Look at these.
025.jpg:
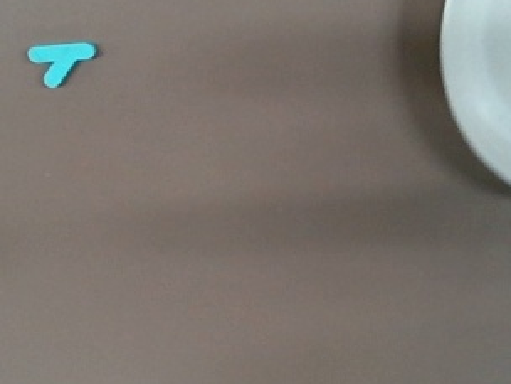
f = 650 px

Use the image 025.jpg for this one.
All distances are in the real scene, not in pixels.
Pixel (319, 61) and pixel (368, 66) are 1.0 inches apart.
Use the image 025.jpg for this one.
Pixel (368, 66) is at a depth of 14.1 inches.
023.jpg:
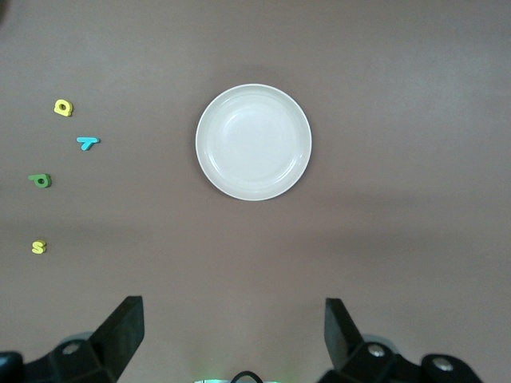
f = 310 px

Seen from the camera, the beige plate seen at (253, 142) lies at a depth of 21.5 inches.
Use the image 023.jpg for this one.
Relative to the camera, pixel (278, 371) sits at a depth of 26.1 inches.
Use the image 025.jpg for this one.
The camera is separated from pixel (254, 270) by 15.8 inches.
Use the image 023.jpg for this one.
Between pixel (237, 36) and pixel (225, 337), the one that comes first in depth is pixel (237, 36).
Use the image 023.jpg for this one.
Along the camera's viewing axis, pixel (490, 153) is 22.2 inches out.
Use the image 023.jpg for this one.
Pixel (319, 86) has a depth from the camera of 20.9 inches.
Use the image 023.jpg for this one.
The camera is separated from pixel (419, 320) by 25.1 inches.
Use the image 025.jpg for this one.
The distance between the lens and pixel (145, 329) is 16.2 inches.
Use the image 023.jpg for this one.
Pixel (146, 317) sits 24.7 inches from the camera.
